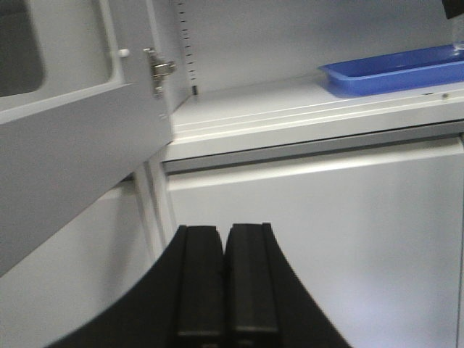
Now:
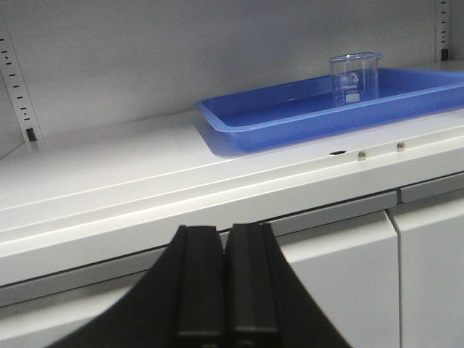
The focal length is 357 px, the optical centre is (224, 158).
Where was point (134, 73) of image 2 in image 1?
[270, 45]
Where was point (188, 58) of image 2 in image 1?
[313, 33]
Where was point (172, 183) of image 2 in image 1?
[311, 110]
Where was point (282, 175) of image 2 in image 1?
[385, 106]
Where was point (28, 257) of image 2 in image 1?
[236, 138]
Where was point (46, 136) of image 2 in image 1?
[203, 92]
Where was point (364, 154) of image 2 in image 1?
[447, 95]
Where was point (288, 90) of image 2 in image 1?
[397, 58]
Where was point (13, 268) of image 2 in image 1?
[228, 144]
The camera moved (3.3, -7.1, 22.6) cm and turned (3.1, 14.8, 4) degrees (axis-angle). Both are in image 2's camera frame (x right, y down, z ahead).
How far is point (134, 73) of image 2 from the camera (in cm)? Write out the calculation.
In image 1: (270, 45)
Lens distortion: small
Corrected for the turn = (270, 45) rotated by (-3.1, -14.8, -4) degrees = (170, 66)
Parallax in x = 170 - 134 = 36 px
Pixels from centre = 170 - 224 = -54 px
Depth = (focal length * move right - pixels from centre * move ahead) / parallax = (357 * 3.3 - (-54) * 22.6) / 36 = (1178.1 - (-1220.4)) / 36 = 2398.5 / 36 = 66.6 cm
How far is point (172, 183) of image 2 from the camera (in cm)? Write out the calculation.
In image 1: (311, 110)
Lens distortion: small
Corrected for the turn = (311, 110) rotated by (-3.1, -14.8, -4) degrees = (214, 128)
Parallax in y = 128 - 183 = -55 px
Pixels from centre = 128 - 158 = -30 px
Depth = (focal length * move down - pixels from centre * move ahead) / parallax = (357 * (-7.1) - (-30) * 22.6) / (-55) = (-2534.7 - (-678)) / (-55) = -1856.7 / (-55) = 33.8 cm
